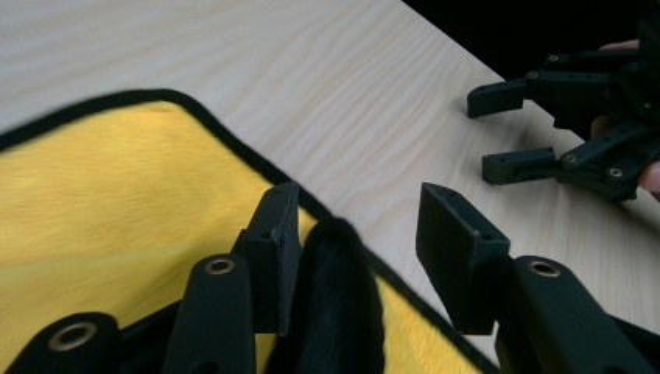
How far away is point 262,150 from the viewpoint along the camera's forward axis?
17.7 cm

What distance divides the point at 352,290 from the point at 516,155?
0.144m

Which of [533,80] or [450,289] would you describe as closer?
[450,289]

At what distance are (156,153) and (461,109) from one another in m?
0.227

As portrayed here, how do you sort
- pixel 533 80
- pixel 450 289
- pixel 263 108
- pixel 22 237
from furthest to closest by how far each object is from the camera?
pixel 533 80, pixel 263 108, pixel 22 237, pixel 450 289

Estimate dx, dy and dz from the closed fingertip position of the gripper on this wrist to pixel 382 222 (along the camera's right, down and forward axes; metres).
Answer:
(0.018, 0.011, 0.068)

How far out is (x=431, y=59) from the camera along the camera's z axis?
30.1cm

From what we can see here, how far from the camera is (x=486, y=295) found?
7.4 cm

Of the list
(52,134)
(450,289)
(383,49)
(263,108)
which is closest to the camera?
(450,289)

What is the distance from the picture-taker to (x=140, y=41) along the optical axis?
7.34 inches

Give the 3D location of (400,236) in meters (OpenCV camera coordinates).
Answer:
(0.038, 0.026, 0.181)

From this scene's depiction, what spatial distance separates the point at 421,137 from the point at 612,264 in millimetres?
161

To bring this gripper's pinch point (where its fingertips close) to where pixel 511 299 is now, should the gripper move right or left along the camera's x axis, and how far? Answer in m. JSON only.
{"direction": "right", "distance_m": 0.027}

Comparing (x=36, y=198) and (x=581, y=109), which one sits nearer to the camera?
(x=36, y=198)

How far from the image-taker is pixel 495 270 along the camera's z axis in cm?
7.2

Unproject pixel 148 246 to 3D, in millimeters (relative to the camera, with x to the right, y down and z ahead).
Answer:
(-70, 23, 129)

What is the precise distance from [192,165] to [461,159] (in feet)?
0.582

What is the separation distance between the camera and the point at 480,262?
0.234 feet

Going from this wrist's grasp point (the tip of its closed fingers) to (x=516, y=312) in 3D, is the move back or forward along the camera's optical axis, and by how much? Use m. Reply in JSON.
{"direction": "back", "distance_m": 0.048}

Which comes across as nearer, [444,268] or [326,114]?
[444,268]

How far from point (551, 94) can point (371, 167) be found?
151 millimetres

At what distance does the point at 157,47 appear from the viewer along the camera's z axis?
188 millimetres

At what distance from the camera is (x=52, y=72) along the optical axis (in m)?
0.156

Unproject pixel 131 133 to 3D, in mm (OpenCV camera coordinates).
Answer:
(-90, -25, 153)

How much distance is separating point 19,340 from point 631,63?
335 mm

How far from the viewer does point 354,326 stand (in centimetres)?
13.2

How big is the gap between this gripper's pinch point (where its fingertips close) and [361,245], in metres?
0.057
